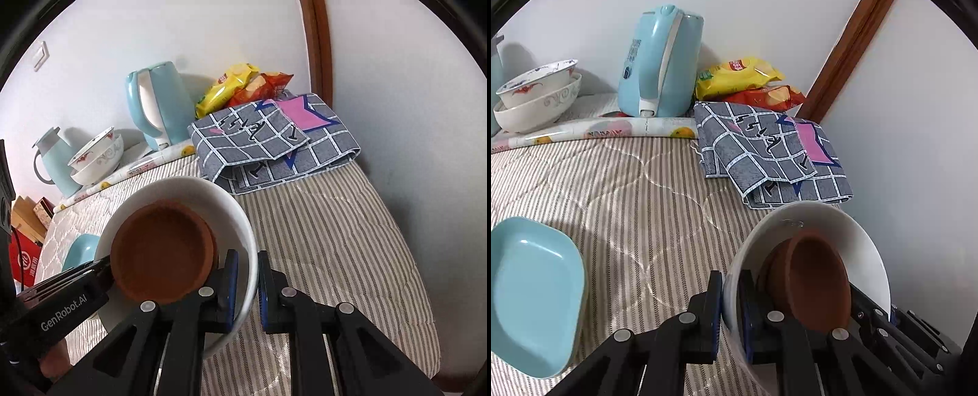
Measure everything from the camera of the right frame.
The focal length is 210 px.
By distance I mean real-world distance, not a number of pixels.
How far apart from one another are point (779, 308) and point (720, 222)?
0.17 meters

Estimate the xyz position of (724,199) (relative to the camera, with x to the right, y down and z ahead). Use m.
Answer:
(-0.015, 0.002, 0.284)

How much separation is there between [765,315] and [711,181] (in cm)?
23.9

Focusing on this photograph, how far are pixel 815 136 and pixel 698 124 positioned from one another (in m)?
0.22

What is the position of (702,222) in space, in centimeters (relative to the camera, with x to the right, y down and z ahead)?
(-3.9, 2.9, 25.1)

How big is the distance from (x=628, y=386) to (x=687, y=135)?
333mm

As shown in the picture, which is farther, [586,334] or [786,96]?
[786,96]

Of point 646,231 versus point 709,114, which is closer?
point 646,231

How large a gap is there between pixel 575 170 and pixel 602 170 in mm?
44

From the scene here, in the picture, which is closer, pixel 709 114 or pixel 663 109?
pixel 709 114

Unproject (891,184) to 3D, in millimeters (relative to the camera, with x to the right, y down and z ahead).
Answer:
(347, -42, 370)

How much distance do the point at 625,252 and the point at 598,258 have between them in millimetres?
32

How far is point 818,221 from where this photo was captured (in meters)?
0.13

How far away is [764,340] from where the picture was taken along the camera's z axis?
0.210ft

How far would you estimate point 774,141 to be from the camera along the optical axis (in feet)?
1.11

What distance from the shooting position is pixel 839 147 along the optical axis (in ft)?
1.69

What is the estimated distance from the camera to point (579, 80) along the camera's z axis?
10.10 inches

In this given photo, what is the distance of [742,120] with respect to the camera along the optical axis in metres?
0.32

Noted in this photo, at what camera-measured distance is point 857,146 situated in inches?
18.01

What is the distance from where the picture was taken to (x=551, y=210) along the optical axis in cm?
18.4

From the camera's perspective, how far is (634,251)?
19.8cm

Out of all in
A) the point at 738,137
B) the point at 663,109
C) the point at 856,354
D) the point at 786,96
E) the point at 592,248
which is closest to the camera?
the point at 856,354

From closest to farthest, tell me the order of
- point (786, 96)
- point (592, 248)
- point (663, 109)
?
point (592, 248) → point (663, 109) → point (786, 96)
